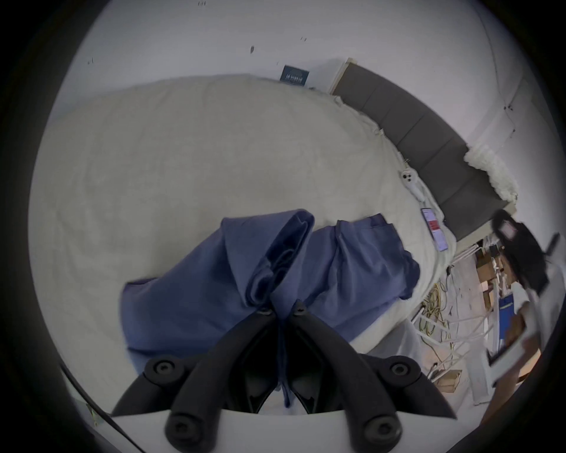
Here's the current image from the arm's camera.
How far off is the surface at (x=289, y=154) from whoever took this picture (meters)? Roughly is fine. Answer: 0.34 meters
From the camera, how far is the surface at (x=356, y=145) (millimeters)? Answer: 470 millimeters
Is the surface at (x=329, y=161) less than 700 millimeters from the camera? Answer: Yep
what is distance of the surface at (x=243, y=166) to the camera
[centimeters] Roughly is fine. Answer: 28 centimeters
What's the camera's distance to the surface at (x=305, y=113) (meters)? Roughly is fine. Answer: 0.48 meters
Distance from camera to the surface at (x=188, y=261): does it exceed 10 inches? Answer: Nope
